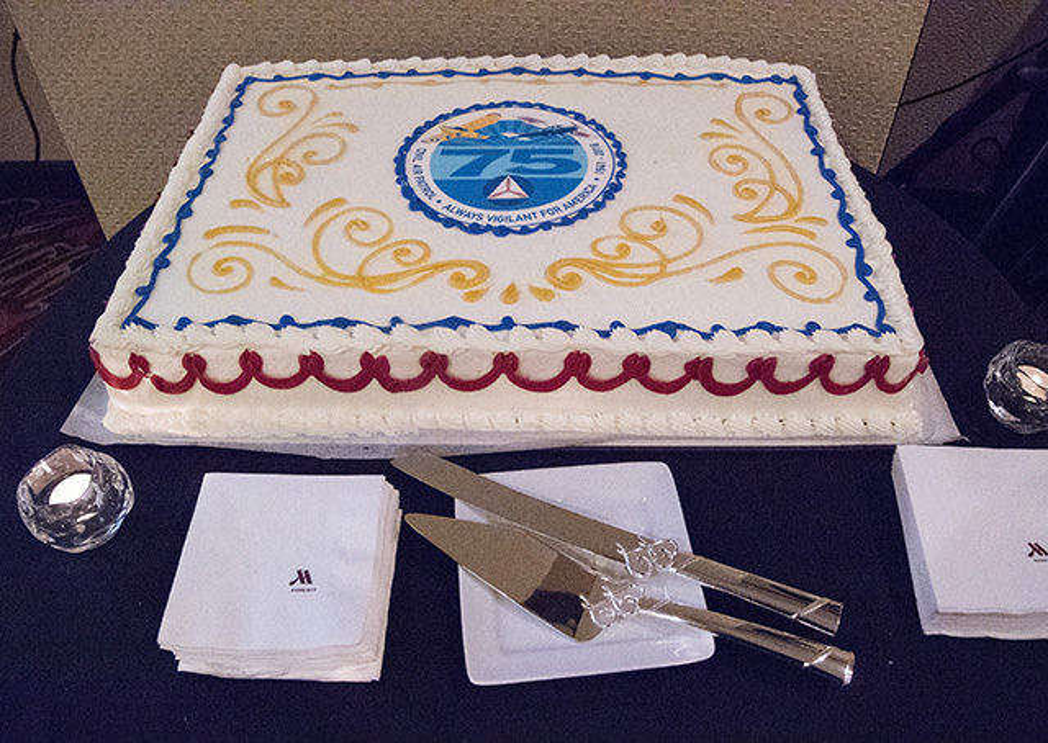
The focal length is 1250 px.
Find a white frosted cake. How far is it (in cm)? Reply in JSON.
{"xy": [511, 259], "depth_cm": 91.4}
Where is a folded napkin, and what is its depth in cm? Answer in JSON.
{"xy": [285, 578], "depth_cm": 78.0}
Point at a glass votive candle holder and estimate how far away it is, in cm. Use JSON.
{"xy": [74, 498], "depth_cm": 81.9}
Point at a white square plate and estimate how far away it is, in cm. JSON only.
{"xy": [623, 642], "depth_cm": 77.5}
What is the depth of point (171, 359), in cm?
86.6
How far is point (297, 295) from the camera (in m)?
0.892
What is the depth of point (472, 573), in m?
0.800
